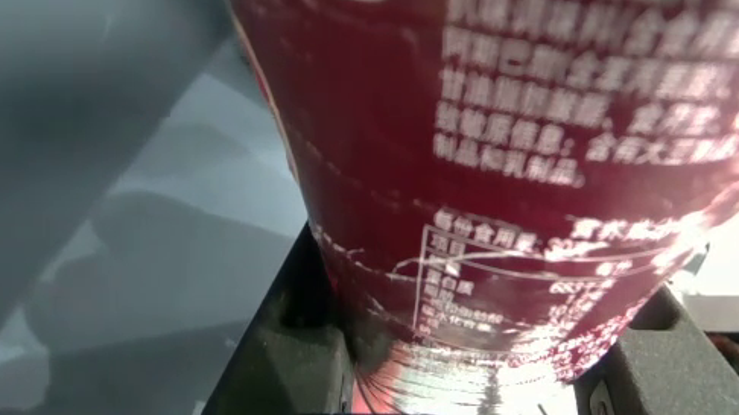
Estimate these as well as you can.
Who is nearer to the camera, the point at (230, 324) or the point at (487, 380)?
the point at (487, 380)
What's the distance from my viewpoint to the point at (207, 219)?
approximately 9.3in
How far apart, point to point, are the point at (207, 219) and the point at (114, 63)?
approximately 4.1in
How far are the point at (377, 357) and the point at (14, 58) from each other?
approximately 10.2in
